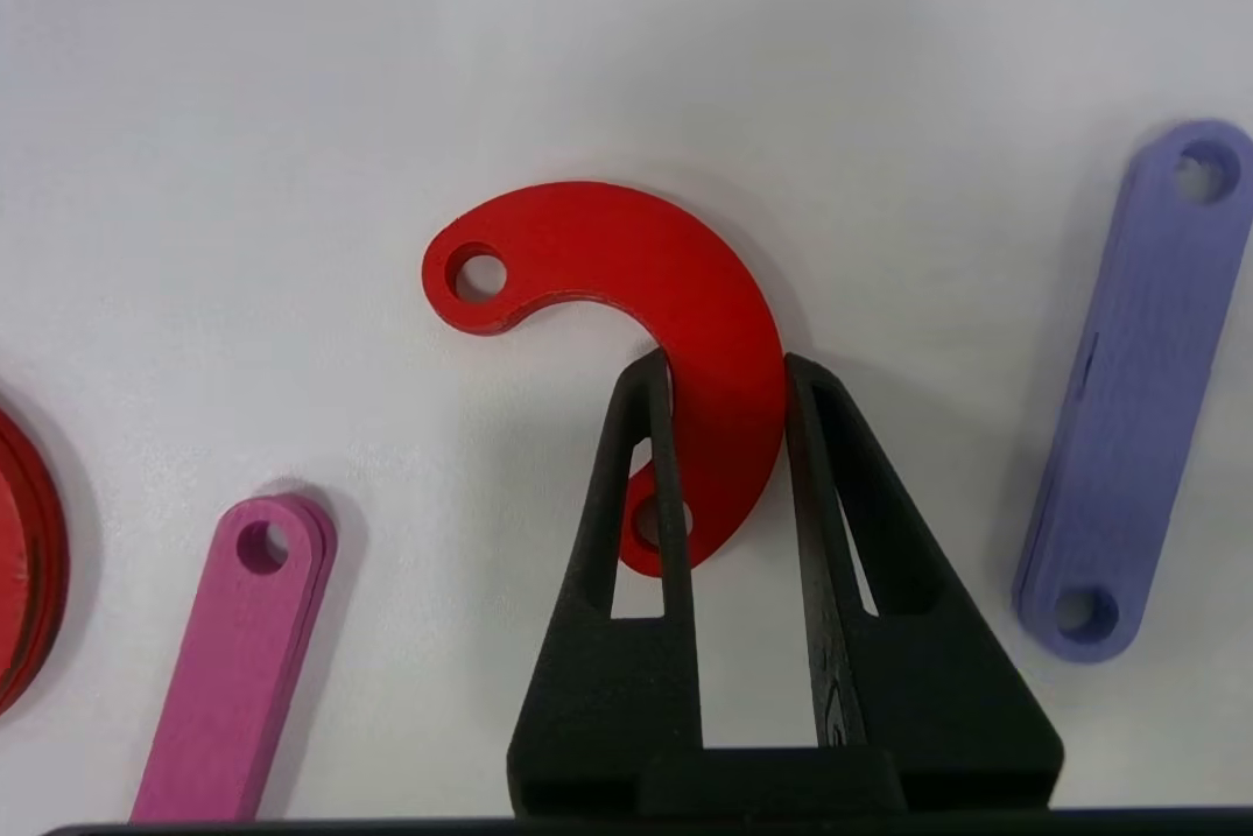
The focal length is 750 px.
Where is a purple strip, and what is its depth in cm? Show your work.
Location: (1144, 393)
Endpoints: (1062, 657), (1209, 119)
Size in the image = √((1209 − 1062)² + (657 − 119)²) = 558 px
Real size ≈ 8.9 cm
Depth = focal length × real size ÷ size in the image = 750 × 8.9 ÷ 558 = 12.0 cm
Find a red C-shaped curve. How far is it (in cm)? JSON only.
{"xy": [657, 276], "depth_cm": 11.7}
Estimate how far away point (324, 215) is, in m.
0.13
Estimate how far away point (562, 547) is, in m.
0.13
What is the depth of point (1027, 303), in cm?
12.7
